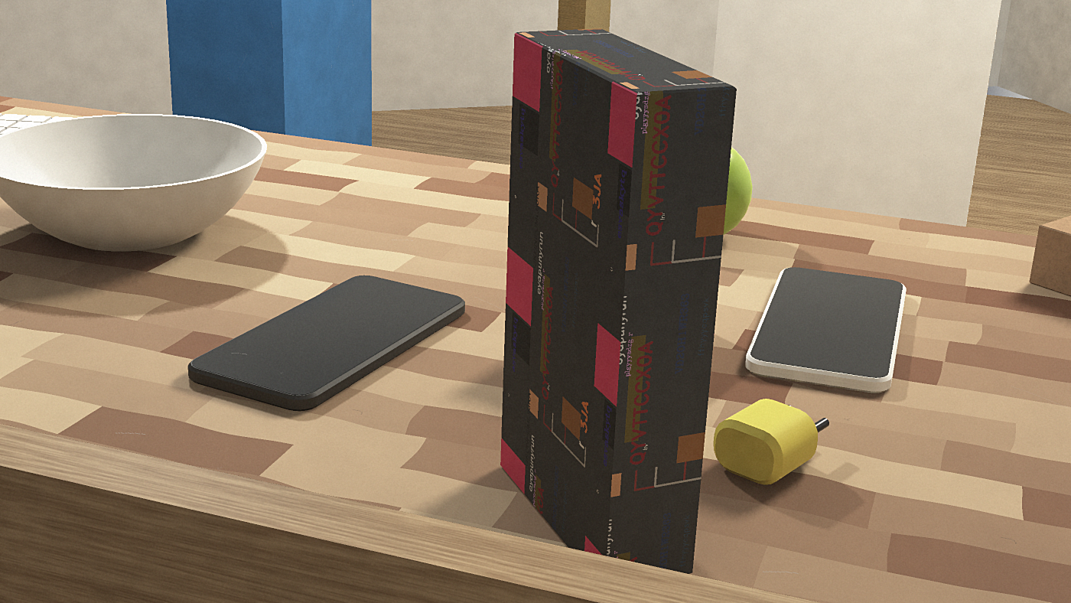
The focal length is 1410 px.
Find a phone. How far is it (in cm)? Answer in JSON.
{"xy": [829, 330], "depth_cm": 75.0}
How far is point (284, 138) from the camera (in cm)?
109.7
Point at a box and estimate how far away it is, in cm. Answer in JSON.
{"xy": [612, 289], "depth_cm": 48.9}
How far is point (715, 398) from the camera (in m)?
0.686
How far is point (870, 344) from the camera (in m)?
0.734
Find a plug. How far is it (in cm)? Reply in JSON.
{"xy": [766, 441], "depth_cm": 59.6}
